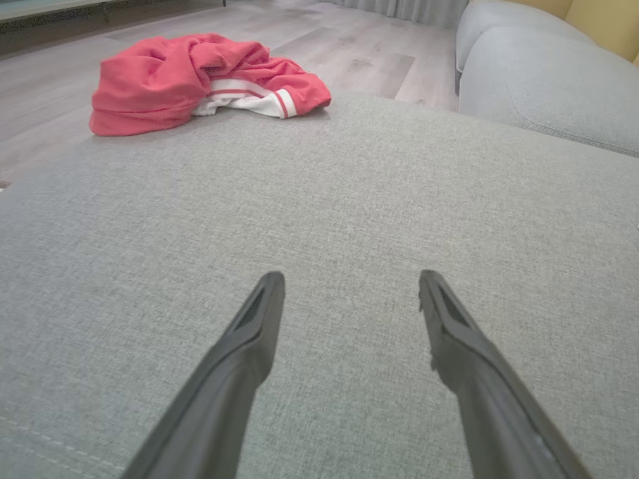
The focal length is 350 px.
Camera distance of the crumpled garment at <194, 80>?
32.0 centimetres
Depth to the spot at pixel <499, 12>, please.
164.7 centimetres
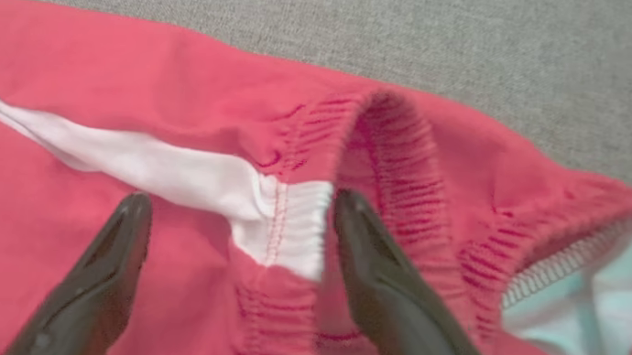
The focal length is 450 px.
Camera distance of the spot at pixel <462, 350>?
7.1 centimetres
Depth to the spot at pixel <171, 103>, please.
11.9 centimetres
